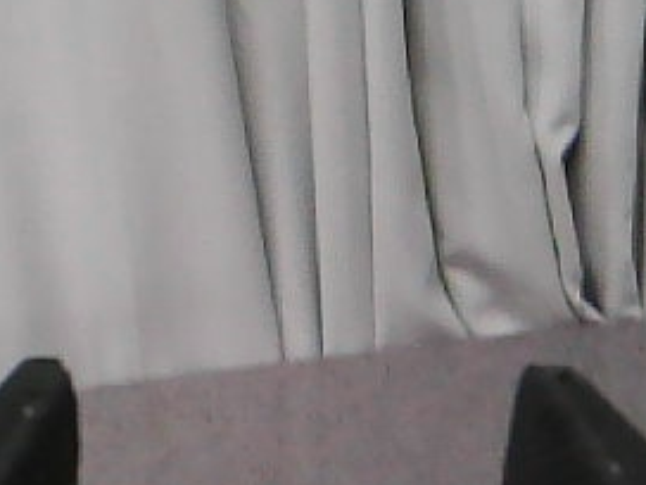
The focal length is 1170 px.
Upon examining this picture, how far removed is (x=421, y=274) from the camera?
0.723m

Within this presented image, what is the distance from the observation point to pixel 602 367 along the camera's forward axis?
710 mm

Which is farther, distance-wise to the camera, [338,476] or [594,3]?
[594,3]

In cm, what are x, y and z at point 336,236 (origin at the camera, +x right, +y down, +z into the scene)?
(0.8, -0.4, 70.0)

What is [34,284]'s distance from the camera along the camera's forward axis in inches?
27.39

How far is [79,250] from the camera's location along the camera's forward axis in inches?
27.04

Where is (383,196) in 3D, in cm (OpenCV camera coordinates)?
(3.6, -2.7, 68.7)

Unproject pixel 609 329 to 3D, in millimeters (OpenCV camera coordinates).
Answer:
(180, 53, 753)

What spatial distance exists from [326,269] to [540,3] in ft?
0.660

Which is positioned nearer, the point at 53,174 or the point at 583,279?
the point at 53,174

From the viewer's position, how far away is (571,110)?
68.0 centimetres

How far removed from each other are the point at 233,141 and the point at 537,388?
22.69 inches

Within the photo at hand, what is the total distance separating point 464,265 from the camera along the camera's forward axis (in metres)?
0.739

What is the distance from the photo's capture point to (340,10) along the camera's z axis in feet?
2.096

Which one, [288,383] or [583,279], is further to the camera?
[583,279]

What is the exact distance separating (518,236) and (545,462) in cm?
62.4

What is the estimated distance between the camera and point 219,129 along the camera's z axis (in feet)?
2.190

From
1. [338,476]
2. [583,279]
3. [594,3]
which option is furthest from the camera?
[583,279]

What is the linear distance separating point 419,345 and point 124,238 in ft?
0.643

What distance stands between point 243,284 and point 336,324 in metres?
0.064

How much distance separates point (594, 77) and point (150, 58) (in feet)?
0.850

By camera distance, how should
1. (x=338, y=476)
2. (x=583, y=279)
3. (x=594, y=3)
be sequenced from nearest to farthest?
(x=338, y=476) → (x=594, y=3) → (x=583, y=279)

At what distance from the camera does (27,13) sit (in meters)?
0.636
